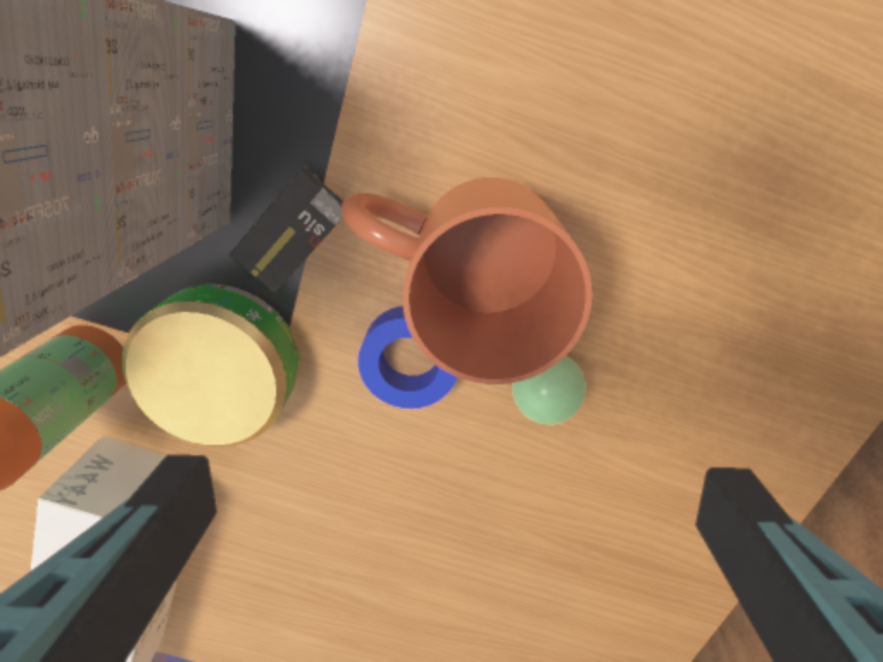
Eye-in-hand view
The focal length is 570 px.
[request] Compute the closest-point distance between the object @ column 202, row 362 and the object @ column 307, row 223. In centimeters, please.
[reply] 1
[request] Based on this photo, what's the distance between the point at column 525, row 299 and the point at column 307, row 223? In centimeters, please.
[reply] 12
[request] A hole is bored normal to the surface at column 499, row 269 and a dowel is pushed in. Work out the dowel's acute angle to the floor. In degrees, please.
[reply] 90
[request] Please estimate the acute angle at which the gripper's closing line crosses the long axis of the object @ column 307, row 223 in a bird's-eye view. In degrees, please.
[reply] 46
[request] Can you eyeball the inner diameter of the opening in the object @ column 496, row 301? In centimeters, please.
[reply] 7
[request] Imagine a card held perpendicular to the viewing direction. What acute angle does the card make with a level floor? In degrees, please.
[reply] 24
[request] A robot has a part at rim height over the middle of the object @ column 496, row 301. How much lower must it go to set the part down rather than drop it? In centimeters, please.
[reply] 7
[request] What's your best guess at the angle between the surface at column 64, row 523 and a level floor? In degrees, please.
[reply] 0
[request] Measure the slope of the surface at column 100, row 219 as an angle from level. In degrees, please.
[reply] 90
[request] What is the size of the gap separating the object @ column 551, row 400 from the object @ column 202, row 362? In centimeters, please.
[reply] 12
